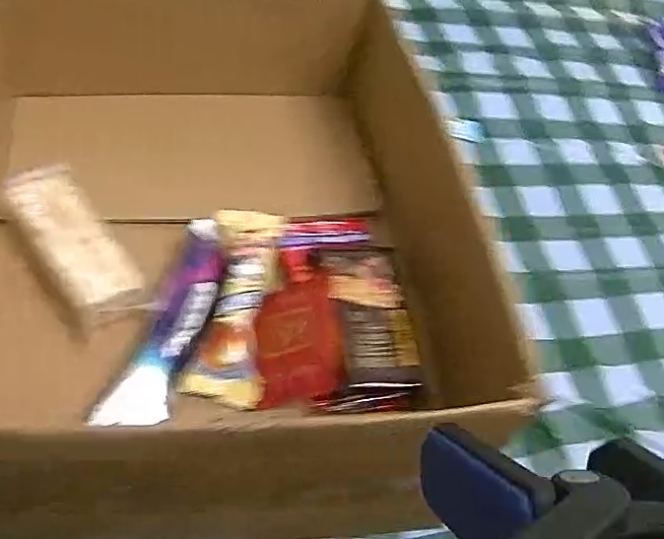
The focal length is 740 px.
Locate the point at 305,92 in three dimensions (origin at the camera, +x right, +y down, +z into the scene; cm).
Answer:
(-1.8, -13.9, 56.8)

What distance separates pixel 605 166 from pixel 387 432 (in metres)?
0.421

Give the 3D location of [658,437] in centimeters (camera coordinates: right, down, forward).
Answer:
(22.3, 11.1, 44.8)

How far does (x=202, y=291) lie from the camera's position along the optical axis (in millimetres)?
410

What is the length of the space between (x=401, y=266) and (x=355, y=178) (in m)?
0.080

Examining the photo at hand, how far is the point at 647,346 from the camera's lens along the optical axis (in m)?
0.498

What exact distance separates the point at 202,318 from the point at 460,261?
0.145m

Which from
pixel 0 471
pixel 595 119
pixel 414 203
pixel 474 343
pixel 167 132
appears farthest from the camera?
pixel 595 119

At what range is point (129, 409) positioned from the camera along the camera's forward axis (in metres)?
0.359

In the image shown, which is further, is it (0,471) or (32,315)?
(32,315)

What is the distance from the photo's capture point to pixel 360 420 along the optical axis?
0.288 meters

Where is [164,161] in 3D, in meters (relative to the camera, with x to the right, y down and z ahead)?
(-0.117, -0.076, 0.501)

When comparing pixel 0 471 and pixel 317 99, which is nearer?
pixel 0 471

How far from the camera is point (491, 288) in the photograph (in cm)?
36.0

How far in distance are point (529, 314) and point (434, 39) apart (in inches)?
12.63

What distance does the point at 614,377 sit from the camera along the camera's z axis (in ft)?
1.561

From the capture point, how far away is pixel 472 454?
0.123m

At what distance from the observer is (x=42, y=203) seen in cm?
41.9

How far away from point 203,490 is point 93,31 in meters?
0.343

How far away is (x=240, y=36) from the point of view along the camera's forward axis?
0.517 m

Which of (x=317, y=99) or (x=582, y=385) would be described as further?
(x=317, y=99)

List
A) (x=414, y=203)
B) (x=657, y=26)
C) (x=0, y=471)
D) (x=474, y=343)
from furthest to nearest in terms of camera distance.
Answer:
(x=657, y=26) → (x=414, y=203) → (x=474, y=343) → (x=0, y=471)

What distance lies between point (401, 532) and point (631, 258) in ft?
0.978
